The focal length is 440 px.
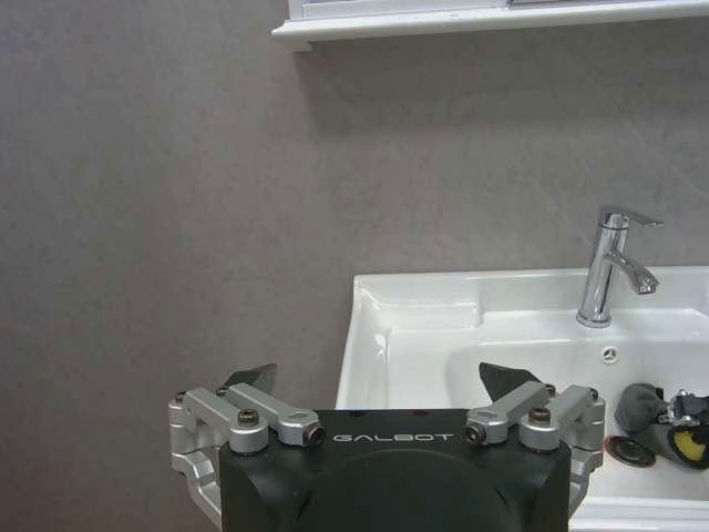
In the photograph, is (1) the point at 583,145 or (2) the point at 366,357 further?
(1) the point at 583,145

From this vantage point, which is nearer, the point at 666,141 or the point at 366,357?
the point at 366,357

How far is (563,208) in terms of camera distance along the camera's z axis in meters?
0.716

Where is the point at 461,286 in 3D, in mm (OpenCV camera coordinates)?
(179, 25, 744)

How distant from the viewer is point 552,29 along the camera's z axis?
624 millimetres

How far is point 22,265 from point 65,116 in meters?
0.307

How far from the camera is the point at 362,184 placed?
2.371ft

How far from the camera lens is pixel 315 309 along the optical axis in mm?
812

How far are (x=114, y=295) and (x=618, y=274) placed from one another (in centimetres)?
91.2

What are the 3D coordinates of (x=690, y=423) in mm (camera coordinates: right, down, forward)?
(426, 194, 551)

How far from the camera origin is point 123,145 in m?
0.727

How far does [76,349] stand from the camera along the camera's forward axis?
2.882ft

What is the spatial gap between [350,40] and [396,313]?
0.433 metres

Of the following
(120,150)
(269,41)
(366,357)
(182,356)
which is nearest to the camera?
(366,357)

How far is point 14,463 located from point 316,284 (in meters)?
0.862

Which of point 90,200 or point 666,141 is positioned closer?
point 666,141

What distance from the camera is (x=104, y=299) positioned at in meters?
0.834

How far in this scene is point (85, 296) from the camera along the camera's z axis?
834mm

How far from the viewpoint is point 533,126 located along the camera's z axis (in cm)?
67.4

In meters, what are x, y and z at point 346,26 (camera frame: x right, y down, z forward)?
(-0.013, -0.301, 0.529)

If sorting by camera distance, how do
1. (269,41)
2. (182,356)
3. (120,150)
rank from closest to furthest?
1. (269,41)
2. (120,150)
3. (182,356)

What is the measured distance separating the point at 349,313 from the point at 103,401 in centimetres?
57.5

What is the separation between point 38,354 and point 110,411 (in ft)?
0.613
